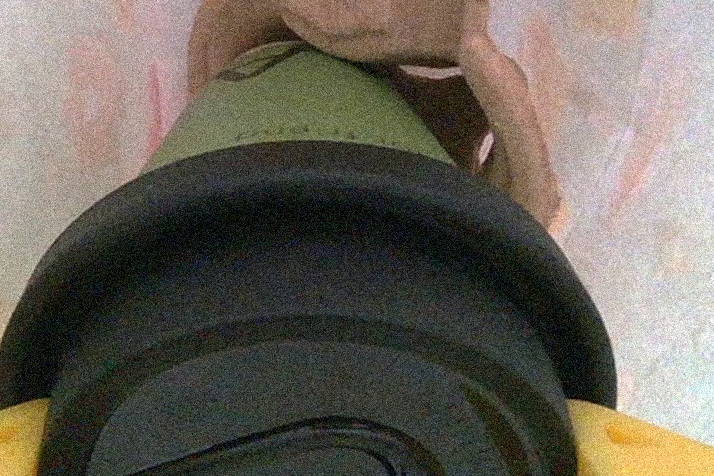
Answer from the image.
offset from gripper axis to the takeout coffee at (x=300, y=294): Left 0.1 centimetres, up 3.3 centimetres
